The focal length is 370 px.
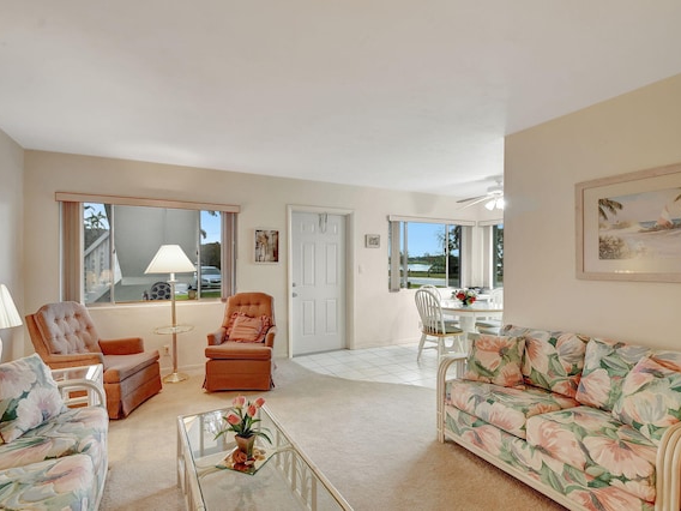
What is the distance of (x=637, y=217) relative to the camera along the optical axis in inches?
97.0

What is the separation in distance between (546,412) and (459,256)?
4694 mm

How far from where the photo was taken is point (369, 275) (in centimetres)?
562

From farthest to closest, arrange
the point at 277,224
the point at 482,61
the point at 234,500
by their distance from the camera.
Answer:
1. the point at 277,224
2. the point at 482,61
3. the point at 234,500

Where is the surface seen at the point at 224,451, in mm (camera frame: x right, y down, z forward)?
(-628, 1061, 1980)

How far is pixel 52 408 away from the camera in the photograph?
1983 mm

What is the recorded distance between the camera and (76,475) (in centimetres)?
147

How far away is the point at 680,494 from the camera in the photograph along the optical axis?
5.33 feet

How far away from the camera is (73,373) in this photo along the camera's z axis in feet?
8.30

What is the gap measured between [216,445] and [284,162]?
3022 millimetres

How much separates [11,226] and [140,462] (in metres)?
2.51

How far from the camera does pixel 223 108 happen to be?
2708 mm

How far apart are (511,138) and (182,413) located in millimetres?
3713

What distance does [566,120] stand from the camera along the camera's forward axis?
2.87m

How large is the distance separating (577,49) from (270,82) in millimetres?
1739

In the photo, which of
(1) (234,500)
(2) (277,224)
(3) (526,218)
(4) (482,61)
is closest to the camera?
(1) (234,500)

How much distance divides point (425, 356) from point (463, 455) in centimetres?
261

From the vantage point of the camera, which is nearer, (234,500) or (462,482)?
(234,500)

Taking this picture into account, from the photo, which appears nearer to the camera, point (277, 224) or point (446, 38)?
point (446, 38)

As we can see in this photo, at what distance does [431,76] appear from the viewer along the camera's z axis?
228 cm

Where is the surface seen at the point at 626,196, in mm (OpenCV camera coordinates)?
(1905, -396, 2513)

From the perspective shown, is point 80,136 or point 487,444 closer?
point 487,444

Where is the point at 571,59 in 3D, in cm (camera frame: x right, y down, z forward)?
(129, -110, 210)
